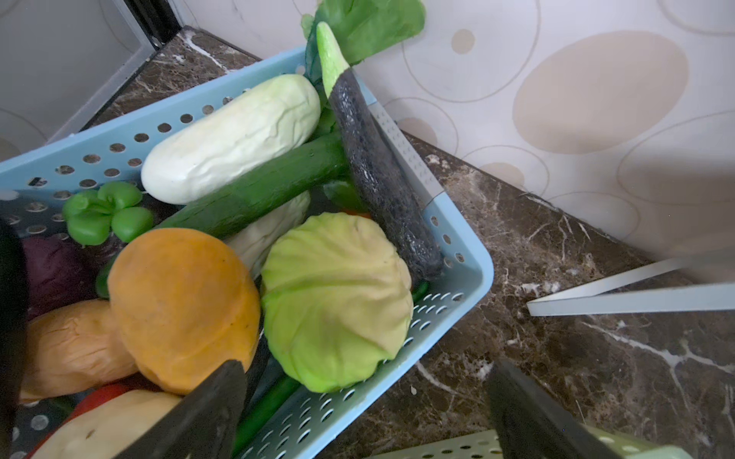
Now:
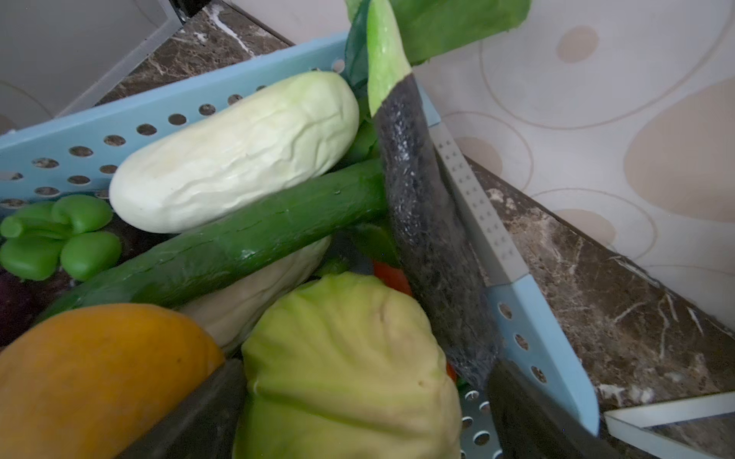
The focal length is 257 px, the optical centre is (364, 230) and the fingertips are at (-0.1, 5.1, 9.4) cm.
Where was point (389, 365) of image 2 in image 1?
[365, 253]
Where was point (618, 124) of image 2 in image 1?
[502, 93]
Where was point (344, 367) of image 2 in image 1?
[339, 258]
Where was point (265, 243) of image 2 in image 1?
[266, 192]
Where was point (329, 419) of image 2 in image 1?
[335, 285]
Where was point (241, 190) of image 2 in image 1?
[243, 161]
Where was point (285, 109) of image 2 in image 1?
[269, 101]
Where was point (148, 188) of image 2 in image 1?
[176, 166]
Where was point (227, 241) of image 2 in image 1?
[240, 194]
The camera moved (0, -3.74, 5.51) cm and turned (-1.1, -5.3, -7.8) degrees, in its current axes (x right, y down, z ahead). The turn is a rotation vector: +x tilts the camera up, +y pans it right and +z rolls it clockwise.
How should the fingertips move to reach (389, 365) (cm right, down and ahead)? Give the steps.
Match in image 1: (365, 253)
Lens distortion: small
With the camera's turn undone = (365, 253) rotated by (1.1, 5.3, 7.8) degrees = (386, 250)
Disparity in y = 250 - 365 = -115 px
Pixels from centre = 250 - 230 = 20 px
Depth = (focal length × move down - pixels from centre × move ahead) / disparity = (257 × (-3.74) - 20 × 5.51) / (-115) = (-961.18 - 110.2) / (-115) = -1071.38 / (-115) = 9.3 cm
Right of the camera ≈ 0.9 cm
Down from the camera ≈ 4.6 cm
Offset = (right, down, depth) - fingertips = (0.9, 4.6, 9.3) - (-0.1, 5.1, 9.4) = (1.0, -0.5, -0.1) cm
Is that point where the fingertips would close? yes
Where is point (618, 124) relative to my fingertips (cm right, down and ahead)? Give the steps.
Match in image 1: (502, 93)
Lens distortion: small
With the camera's turn undone = (502, 93) rotated by (1.1, 5.3, 7.8) degrees = (555, 101)
Disparity in x = 555 - 618 = -63 px
Pixels from centre = 555 - 364 = 191 px
Depth = (focal length × move right - pixels from centre × move ahead) / disparity = (257 × 0 - 191 × 5.51) / (-63) = (0 - 1052.41) / (-63) = -1052.41 / (-63) = 16.7 cm
Right of the camera ≈ 16.6 cm
Down from the camera ≈ -6.4 cm
Offset = (right, down, depth) - fingertips = (16.6, -6.4, 16.7) - (-0.1, 5.1, 9.4) = (16.7, -11.5, 7.3) cm
Is that point where the fingertips would close? no
